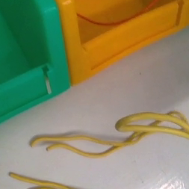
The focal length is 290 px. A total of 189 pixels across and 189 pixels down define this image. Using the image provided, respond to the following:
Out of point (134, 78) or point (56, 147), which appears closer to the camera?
point (56, 147)

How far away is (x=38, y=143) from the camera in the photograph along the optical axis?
0.220m

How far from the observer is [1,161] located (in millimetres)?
208

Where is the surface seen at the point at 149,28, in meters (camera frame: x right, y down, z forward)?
(0.040, -0.048, 0.220)

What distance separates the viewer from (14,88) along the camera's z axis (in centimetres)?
17.5

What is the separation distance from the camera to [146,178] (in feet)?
0.806

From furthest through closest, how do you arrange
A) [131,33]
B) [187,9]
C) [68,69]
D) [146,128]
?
[146,128]
[187,9]
[131,33]
[68,69]

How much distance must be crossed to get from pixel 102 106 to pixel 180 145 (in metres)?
0.080

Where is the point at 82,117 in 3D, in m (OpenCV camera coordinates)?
(-0.010, 0.019, 0.236)

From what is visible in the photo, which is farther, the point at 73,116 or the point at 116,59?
the point at 73,116

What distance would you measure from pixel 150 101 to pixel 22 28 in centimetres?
12.8

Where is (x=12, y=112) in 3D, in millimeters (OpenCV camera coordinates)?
(-52, 11, 182)

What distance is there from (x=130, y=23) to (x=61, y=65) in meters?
0.061

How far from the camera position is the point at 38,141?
22.0 centimetres

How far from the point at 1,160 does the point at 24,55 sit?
0.080m

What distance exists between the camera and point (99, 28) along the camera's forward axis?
25.0 cm

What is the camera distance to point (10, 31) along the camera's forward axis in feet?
0.735

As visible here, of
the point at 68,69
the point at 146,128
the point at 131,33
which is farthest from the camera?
the point at 146,128

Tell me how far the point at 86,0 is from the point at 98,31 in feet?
0.095

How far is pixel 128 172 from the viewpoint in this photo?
0.241 m

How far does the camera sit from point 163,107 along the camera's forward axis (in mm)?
265

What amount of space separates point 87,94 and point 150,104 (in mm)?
58

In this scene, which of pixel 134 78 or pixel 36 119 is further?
pixel 134 78
